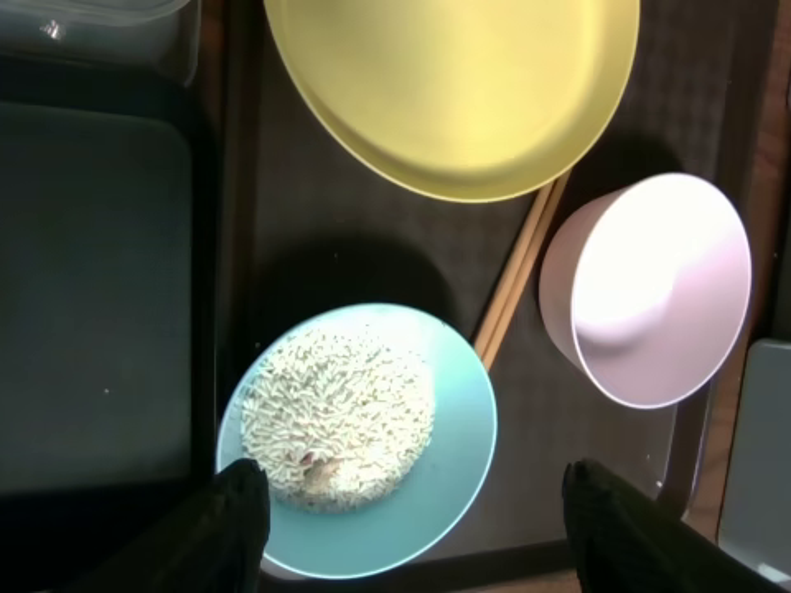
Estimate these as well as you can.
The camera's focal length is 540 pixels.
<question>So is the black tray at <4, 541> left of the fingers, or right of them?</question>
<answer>Left.</answer>
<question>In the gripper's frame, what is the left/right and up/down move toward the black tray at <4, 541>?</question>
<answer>Left by 16.8 cm / down by 11.4 cm.</answer>
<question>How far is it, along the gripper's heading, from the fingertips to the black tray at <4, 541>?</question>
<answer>Around 8.1 cm.</answer>
